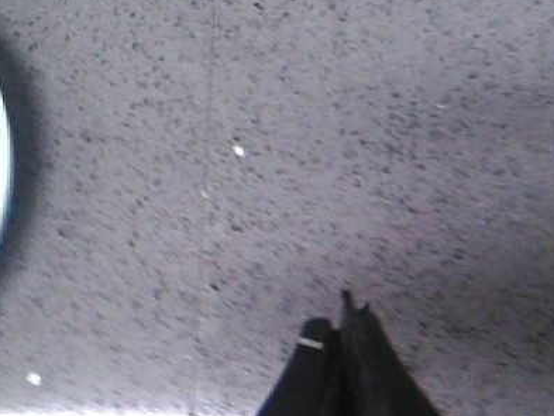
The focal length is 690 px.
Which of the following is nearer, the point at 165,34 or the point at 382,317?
the point at 382,317

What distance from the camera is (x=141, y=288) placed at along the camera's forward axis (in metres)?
0.281

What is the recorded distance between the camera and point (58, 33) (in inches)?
11.79

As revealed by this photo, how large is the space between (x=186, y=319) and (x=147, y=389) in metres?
0.030

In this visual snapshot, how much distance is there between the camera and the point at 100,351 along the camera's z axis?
279 millimetres

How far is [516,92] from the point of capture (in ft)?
0.898

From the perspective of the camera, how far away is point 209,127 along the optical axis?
0.939 feet

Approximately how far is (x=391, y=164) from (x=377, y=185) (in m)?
0.010

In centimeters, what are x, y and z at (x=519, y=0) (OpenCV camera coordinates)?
(10.0, -8.6, 27.8)

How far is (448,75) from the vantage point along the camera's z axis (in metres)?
0.278

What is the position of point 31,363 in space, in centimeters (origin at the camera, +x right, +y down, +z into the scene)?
(-9.4, 6.0, 28.2)

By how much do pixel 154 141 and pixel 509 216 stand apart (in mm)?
146

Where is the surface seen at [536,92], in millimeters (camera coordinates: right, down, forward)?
(105, -47, 273)

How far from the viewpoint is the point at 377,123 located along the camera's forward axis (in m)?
0.278

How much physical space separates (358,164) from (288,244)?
4.3 centimetres

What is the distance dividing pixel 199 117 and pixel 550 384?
0.172 meters

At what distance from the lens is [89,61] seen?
29.6cm

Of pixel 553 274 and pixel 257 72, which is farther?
pixel 257 72

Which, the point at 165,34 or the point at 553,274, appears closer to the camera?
the point at 553,274

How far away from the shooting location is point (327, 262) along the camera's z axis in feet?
0.897

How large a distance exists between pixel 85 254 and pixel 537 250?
0.178 metres
